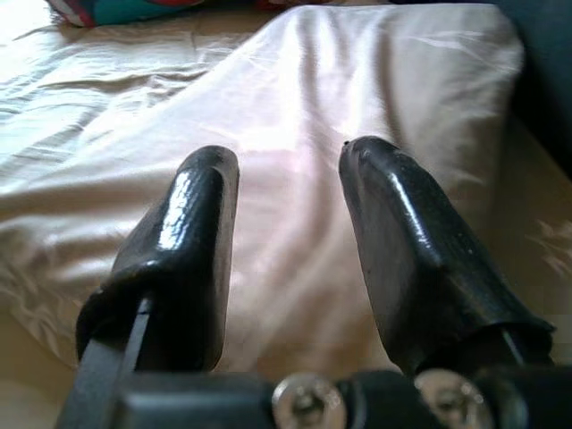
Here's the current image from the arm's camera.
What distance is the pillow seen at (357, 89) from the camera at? around 34.6 centimetres
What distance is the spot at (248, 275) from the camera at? around 19.7 centimetres
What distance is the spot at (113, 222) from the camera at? around 25.8 centimetres
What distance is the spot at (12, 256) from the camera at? around 27.2 centimetres
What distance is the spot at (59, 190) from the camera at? around 27.5 centimetres
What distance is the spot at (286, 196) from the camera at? around 24.3 centimetres
